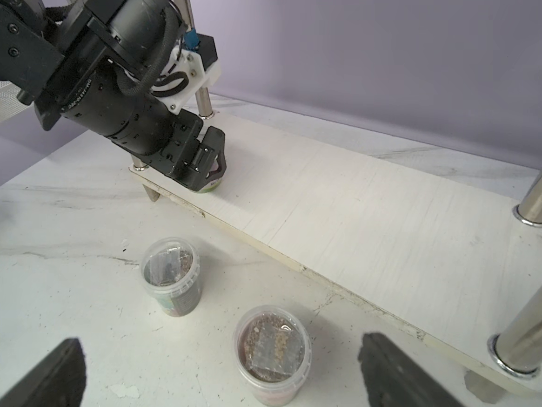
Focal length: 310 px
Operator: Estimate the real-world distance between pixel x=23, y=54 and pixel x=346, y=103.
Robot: ~57.2 centimeters
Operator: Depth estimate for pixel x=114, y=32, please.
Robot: 20.5 centimeters.
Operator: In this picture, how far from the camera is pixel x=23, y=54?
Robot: 17.3 centimeters from the camera.
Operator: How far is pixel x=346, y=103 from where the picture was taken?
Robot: Close to 64.6 centimeters.
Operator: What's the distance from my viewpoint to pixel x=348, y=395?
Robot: I'd say 32.6 centimeters.
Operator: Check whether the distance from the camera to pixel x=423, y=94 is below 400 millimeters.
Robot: no
